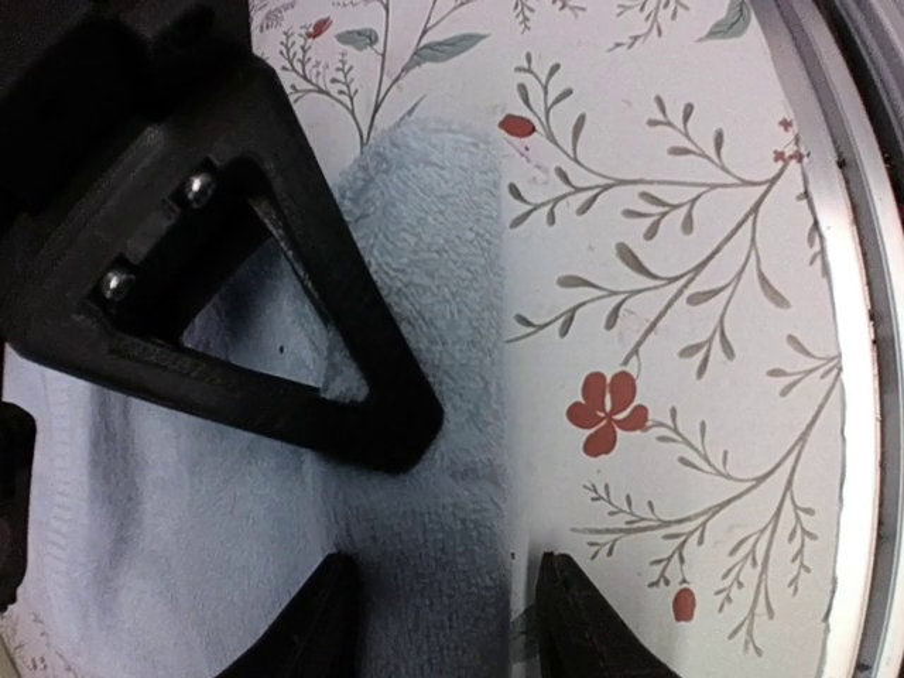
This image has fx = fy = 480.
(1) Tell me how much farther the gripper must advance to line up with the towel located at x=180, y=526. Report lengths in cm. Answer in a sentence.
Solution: The approach-axis offset between the TCP and the towel is 3.2 centimeters.
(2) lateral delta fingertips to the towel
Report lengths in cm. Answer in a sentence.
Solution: The lateral shift required before the jaws line up with the towel is 9.0 centimeters left.
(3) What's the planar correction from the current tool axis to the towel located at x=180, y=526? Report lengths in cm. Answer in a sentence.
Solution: The alignment correction needed for the towel located at x=180, y=526 in the tool frame is 9.0 centimeters left and 3.0 centimeters down.
